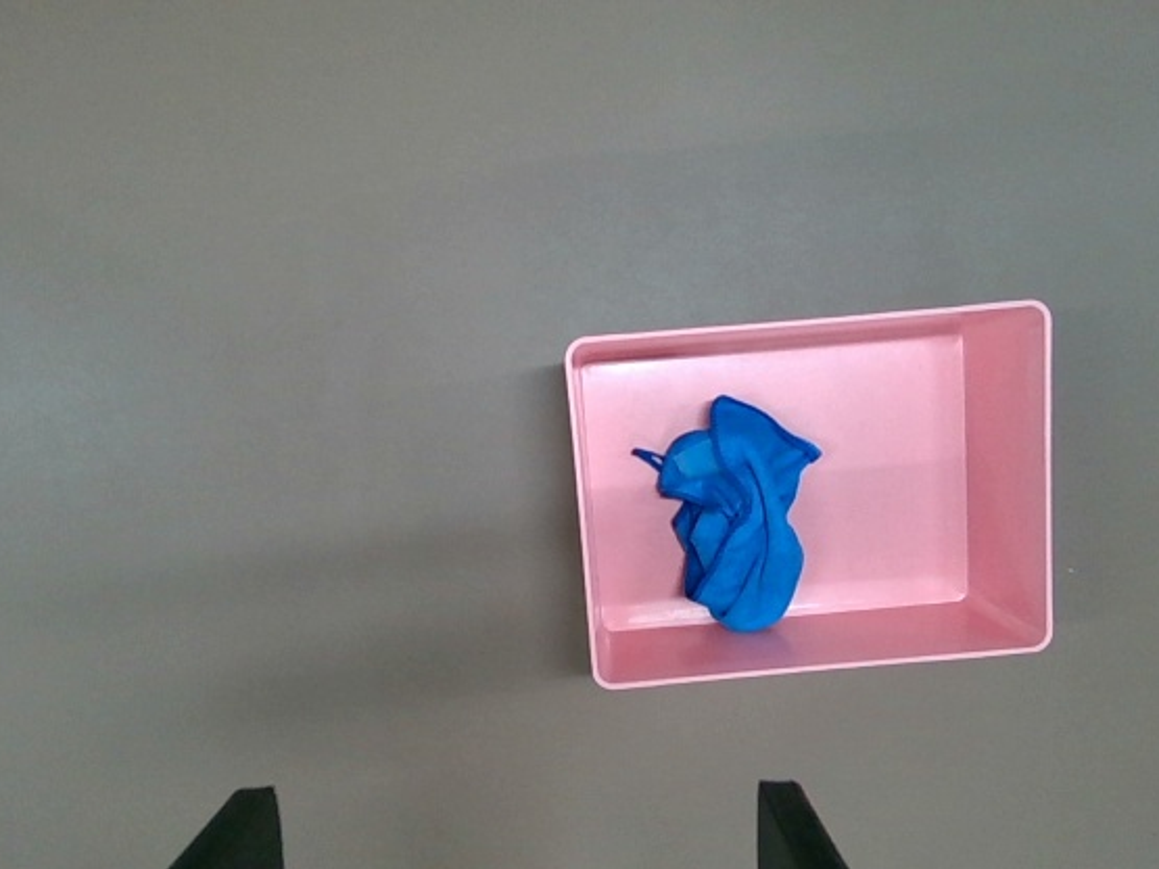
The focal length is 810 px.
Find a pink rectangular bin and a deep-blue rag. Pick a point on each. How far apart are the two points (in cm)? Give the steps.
Pink rectangular bin: pixel (1005, 481), depth ≈ 59.1 cm
Deep-blue rag: pixel (742, 512), depth ≈ 61.4 cm
Gap across the image ≈ 19.1 cm
Depth gap = 61.4 − 59.1 = 2.3 cm
Total distance = √(gap across the image² + depth gap²) = √(19.1² + 2.3²) = 19.2 cm
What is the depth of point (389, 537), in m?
0.649
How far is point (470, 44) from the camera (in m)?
0.594
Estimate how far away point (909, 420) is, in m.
0.631
